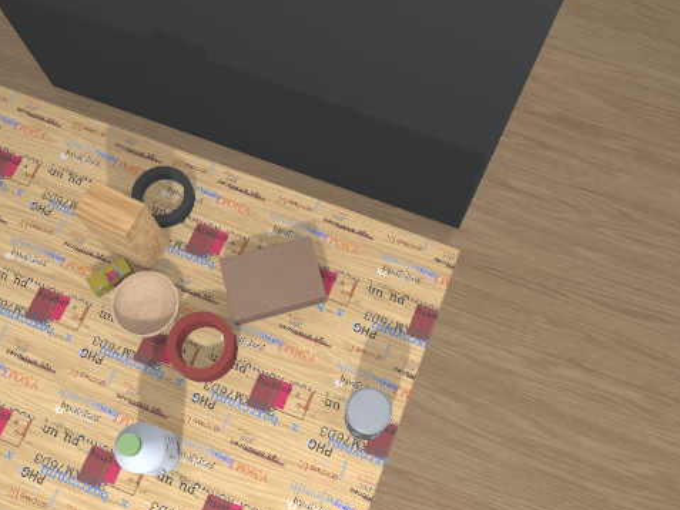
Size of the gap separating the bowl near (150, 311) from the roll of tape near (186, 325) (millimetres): 10
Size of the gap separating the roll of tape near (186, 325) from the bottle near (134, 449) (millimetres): 86
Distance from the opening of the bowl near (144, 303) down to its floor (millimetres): 31
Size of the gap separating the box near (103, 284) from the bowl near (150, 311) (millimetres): 9
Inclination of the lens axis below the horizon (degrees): 71
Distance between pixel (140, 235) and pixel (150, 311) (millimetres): 151
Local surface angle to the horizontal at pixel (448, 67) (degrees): 90
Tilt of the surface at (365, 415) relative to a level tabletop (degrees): 0
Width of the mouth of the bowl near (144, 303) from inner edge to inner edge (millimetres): 101
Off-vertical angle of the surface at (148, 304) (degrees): 89
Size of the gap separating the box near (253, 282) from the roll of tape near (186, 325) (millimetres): 11
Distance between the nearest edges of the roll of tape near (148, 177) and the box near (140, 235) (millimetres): 13
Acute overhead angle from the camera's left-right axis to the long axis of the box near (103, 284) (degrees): 34
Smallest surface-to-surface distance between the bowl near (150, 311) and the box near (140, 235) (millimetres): 7
